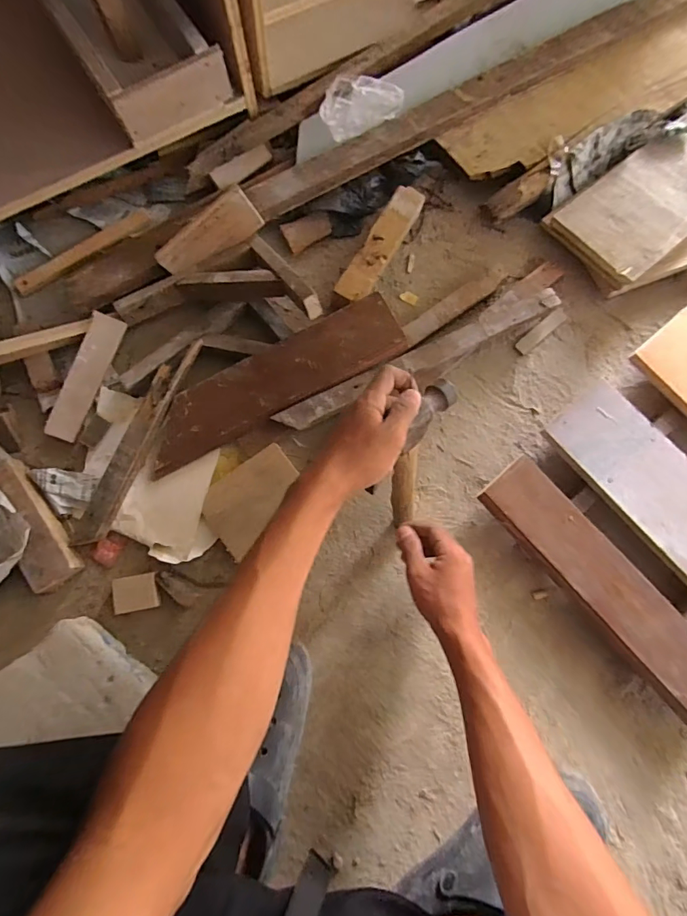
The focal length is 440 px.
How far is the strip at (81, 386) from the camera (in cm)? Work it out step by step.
Edge pixels: (111, 317), (59, 439)
True size ~ 17.5 cm
Apparent size = sqrt((111 - 59)**2 + (439 - 317)**2) = 133 px
Distance from the camera = focal length * true size / apparent size = 440 * 17.5 / 133 = 57.9 cm
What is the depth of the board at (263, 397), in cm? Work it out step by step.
Edge pixels: (152, 468), (406, 338)
True size ~ 37.3 cm
Apparent size = sqrt((406 - 152)**2 + (468 - 338)**2) = 285 px
Distance from the camera = focal length * true size / apparent size = 440 * 37.3 / 285 = 57.6 cm
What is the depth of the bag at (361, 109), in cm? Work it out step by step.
Edge pixels: (319, 109), (401, 109)
True size ~ 11.9 cm
Apparent size = 401 - 319 = 82 px
Distance from the camera = focal length * true size / apparent size = 440 * 11.9 / 82 = 63.9 cm
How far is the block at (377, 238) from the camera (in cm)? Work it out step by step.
Edge pixels: (416, 189), (346, 300)
True size ~ 18.9 cm
Apparent size = sqrt((416 - 346)**2 + (300 - 189)**2) = 131 px
Distance from the camera = focal length * true size / apparent size = 440 * 18.9 / 131 = 63.5 cm
